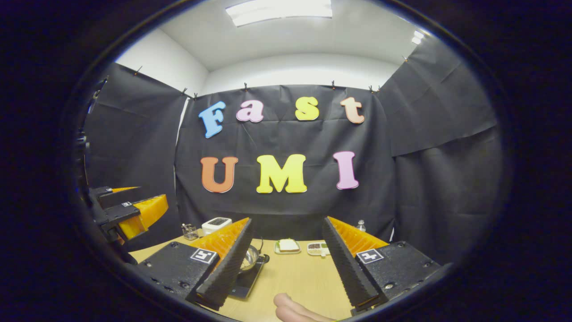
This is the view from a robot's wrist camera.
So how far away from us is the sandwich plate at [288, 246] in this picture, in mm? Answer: ~667 mm
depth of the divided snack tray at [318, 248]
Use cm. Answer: ~64.2 cm
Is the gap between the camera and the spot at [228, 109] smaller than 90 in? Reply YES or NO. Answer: YES
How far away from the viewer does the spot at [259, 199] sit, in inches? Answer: ~39.2 in
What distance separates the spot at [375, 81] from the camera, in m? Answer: ~1.436 m
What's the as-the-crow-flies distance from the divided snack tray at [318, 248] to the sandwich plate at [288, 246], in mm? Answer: ~168 mm
